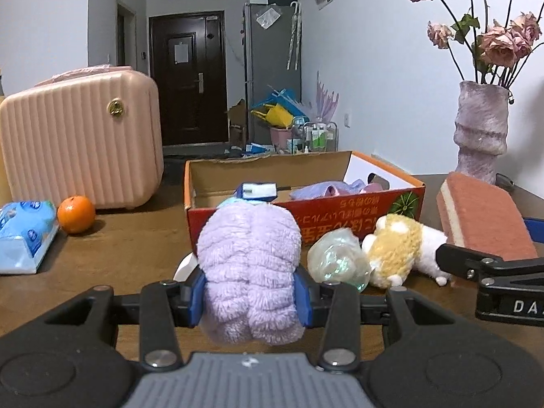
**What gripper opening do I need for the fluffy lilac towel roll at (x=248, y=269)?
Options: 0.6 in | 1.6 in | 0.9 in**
1.6 in

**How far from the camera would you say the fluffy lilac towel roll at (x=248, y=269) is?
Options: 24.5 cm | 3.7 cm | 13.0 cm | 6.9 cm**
13.0 cm

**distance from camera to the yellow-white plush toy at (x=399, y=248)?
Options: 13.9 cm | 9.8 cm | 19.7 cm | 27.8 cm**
27.8 cm

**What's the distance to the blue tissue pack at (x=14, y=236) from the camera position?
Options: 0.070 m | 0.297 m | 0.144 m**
0.297 m

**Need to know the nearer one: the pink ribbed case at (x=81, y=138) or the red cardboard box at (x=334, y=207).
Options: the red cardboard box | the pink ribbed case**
the red cardboard box

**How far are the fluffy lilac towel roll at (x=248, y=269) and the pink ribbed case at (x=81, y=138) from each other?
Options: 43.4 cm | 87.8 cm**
43.4 cm

